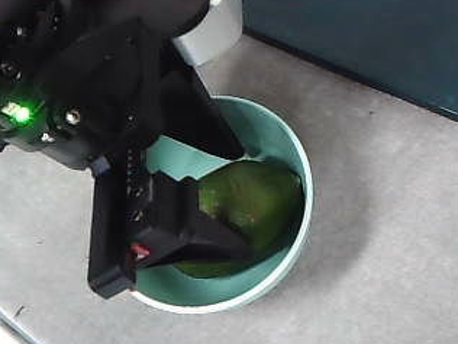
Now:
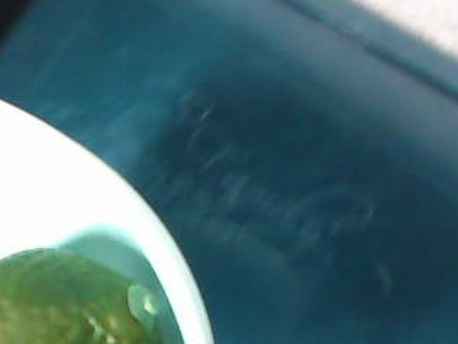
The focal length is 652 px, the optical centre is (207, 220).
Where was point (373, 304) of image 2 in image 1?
out of view
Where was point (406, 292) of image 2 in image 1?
out of view
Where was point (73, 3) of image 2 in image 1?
out of view
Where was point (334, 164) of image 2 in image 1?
out of view
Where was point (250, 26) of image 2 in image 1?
out of view
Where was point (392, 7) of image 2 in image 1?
out of view
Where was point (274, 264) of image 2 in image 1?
out of view
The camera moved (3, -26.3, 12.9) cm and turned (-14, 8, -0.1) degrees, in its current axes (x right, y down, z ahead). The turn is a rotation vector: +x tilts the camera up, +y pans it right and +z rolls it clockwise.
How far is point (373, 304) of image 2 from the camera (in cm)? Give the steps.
Match in image 1: out of view, so can't triangulate
Depth by eye ≈ 23.0 cm
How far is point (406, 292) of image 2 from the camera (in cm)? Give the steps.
Match in image 1: out of view, so can't triangulate
Depth by eye ≈ 22.8 cm
